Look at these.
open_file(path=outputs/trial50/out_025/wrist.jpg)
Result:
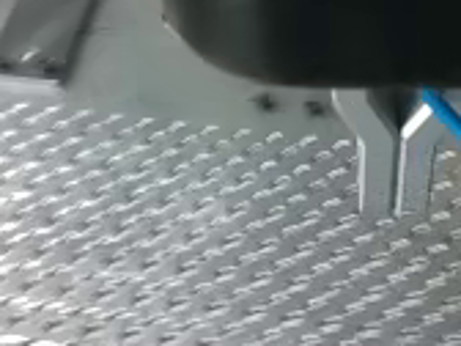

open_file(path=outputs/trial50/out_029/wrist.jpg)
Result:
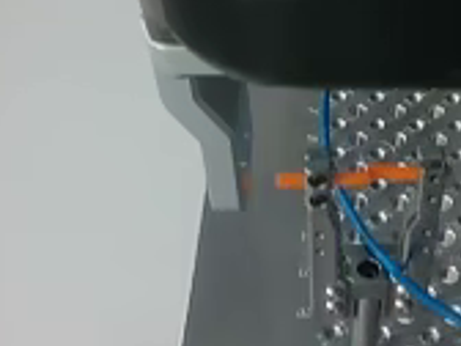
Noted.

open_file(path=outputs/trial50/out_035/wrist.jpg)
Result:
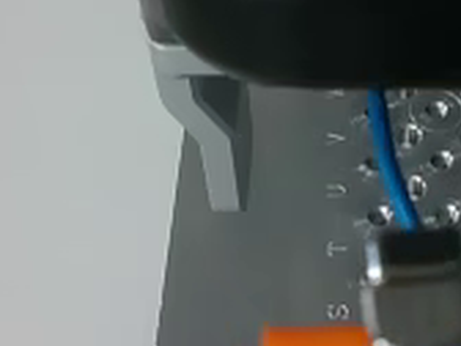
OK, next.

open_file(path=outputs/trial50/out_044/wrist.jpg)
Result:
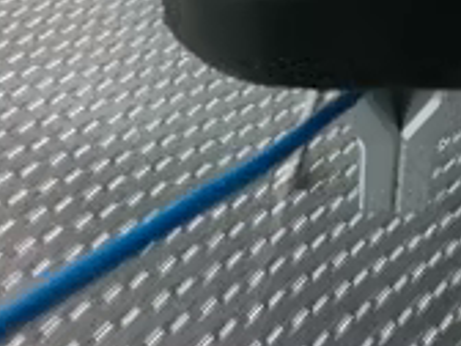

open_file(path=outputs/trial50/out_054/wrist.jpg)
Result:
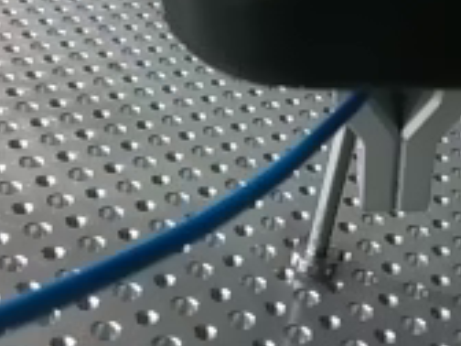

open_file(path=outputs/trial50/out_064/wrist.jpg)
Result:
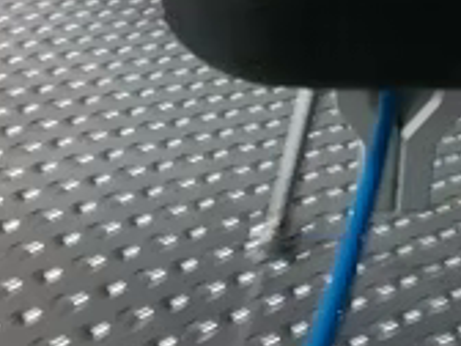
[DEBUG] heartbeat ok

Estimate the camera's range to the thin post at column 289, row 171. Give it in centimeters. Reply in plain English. Along the camera's viewing axis, the thin post at column 289, row 171 is 29.5 cm out.
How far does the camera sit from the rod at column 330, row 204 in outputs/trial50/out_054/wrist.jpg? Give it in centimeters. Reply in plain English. From the look of it, the rod at column 330, row 204 in outputs/trial50/out_054/wrist.jpg is 30.1 cm from the camera.
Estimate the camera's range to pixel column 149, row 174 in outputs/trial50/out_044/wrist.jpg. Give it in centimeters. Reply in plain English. From the look of it, pixel column 149, row 174 in outputs/trial50/out_044/wrist.jpg is 42.0 cm from the camera.
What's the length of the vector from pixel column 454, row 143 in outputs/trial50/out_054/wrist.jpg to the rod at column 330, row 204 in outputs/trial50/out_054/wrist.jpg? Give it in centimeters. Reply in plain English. From pixel column 454, row 143 in outputs/trial50/out_054/wrist.jpg to the rod at column 330, row 204 in outputs/trial50/out_054/wrist.jpg it is 14.6 cm.
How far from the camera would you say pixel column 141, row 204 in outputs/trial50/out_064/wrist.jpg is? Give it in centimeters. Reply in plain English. Along the camera's viewing axis, pixel column 141, row 204 in outputs/trial50/out_064/wrist.jpg is 31.6 cm out.
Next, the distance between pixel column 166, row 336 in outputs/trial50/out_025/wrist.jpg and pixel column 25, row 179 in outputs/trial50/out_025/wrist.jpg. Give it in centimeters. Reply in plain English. From pixel column 166, row 336 in outputs/trial50/out_025/wrist.jpg to pixel column 25, row 179 in outputs/trial50/out_025/wrist.jpg it is 13.3 cm.
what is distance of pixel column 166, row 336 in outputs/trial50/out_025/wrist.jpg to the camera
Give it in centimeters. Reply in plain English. In camera coordinates, pixel column 166, row 336 in outputs/trial50/out_025/wrist.jpg has a depth of 43.5 cm.
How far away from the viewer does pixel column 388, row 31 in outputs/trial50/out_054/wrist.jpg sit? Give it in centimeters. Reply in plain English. The distance from the camera to pixel column 388, row 31 in outputs/trial50/out_054/wrist.jpg is 8.3 cm.
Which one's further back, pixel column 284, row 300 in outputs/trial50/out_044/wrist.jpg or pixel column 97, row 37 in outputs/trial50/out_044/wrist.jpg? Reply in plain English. Depth comparison of pixel column 284, row 300 in outputs/trial50/out_044/wrist.jpg and pixel column 97, row 37 in outputs/trial50/out_044/wrist.jpg: the farther is pixel column 97, row 37 in outputs/trial50/out_044/wrist.jpg.
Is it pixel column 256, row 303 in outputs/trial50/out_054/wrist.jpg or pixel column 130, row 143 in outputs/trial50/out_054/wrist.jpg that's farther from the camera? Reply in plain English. Of pixel column 256, row 303 in outputs/trial50/out_054/wrist.jpg and pixel column 130, row 143 in outputs/trial50/out_054/wrist.jpg, the one farther from the camera is pixel column 130, row 143 in outputs/trial50/out_054/wrist.jpg.
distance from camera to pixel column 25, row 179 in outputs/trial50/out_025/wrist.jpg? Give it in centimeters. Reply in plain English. Seen from the camera, pixel column 25, row 179 in outputs/trial50/out_025/wrist.jpg lies at a depth of 50.0 cm.
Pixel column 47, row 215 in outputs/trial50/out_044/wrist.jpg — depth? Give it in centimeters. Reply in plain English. Seen from the camera, pixel column 47, row 215 in outputs/trial50/out_044/wrist.jpg lies at a depth of 38.7 cm.
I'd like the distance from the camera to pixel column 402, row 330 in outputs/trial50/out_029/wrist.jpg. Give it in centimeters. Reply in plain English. The z-distance from the camera to pixel column 402, row 330 in outputs/trial50/out_029/wrist.jpg is 33.9 cm.
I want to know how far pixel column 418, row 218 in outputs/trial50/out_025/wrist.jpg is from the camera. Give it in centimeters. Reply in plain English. Measured from the camera, pixel column 418, row 218 in outputs/trial50/out_025/wrist.jpg is 44.7 cm away.
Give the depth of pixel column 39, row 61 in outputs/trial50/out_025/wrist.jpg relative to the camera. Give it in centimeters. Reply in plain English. The camera is separated from pixel column 39, row 61 in outputs/trial50/out_025/wrist.jpg by 54.2 cm.
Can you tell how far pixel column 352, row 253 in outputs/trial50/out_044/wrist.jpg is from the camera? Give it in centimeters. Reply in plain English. The range from the camera to pixel column 352, row 253 in outputs/trial50/out_044/wrist.jpg is 39.9 cm.
